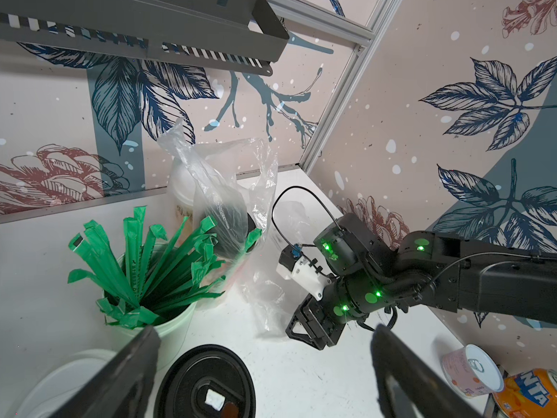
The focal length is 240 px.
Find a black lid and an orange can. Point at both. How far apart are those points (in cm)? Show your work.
Black lid: pixel (211, 368), depth ≈ 22.3 cm
Orange can: pixel (540, 394), depth ≈ 44.0 cm
Gap in the image plane ≈ 58.6 cm
Depth gap = 44.0 - 22.3 = 21.7 cm
Straight-line distance = sqrt(gap in the image plane^2 + depth gap^2) = sqrt(58.6^2 + 21.7^2) = 62.5 cm
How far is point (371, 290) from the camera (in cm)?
30.8
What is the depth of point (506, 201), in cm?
49.7
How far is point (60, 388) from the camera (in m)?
0.181
